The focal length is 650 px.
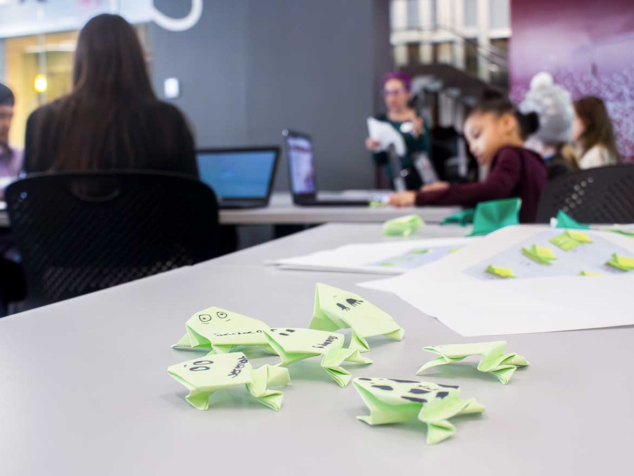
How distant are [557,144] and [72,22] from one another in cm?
382

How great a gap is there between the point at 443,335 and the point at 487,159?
2.21 m

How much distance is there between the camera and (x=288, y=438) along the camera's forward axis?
0.90ft

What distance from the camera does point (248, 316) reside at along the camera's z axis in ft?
1.70

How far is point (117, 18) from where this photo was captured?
5.98 feet

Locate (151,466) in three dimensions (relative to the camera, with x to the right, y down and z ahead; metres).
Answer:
(-0.06, 0.09, 0.25)

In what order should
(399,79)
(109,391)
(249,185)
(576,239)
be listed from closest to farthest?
(109,391)
(576,239)
(249,185)
(399,79)

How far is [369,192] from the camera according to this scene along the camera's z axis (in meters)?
3.72

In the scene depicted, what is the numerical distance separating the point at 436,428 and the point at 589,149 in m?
3.61

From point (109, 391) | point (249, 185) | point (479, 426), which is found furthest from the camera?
point (249, 185)

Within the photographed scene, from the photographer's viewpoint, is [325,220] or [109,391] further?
[325,220]

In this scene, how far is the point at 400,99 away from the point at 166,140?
2509 millimetres

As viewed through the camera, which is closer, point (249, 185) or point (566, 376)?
point (566, 376)

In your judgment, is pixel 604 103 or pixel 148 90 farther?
pixel 604 103

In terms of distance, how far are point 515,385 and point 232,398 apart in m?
0.15

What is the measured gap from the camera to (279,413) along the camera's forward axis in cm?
31

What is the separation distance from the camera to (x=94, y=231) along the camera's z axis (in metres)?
1.34

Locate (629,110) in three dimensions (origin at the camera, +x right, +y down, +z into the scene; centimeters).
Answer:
(211, -86, 441)

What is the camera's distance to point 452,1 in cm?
713

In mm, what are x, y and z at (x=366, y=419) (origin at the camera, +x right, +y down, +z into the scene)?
(22, 81, 291)

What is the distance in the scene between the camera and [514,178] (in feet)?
7.55

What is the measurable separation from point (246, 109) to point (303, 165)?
1828mm

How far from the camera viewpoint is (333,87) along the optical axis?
171 inches
